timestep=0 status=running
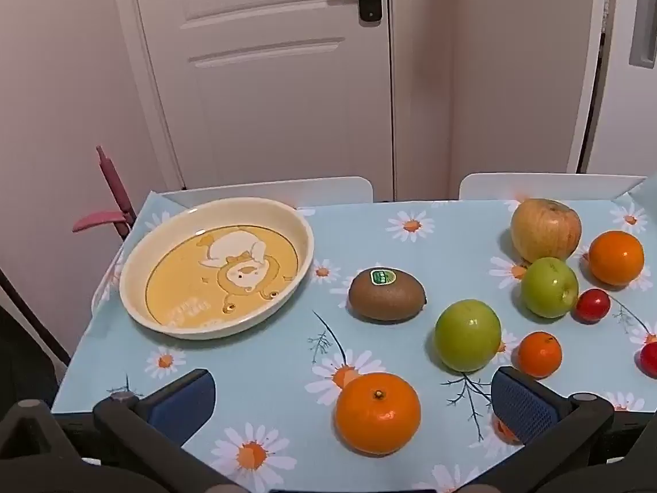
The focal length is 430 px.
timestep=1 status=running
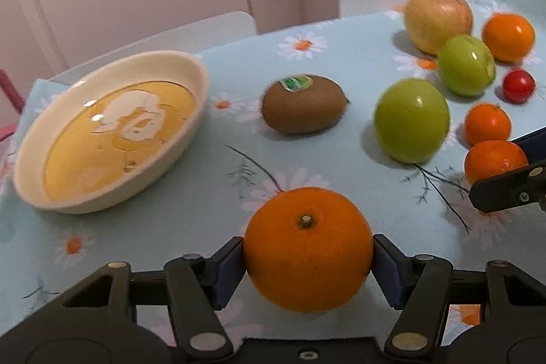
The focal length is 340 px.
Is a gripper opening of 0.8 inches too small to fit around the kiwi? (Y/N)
Y
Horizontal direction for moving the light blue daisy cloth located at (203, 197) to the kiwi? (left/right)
right
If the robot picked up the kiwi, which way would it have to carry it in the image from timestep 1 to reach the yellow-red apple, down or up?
up
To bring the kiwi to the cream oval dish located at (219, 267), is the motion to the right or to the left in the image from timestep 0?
left
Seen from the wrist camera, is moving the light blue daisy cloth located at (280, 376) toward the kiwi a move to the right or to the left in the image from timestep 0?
right
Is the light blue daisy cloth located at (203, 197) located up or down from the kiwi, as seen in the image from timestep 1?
down
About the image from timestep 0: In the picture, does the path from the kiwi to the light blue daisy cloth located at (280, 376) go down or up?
down
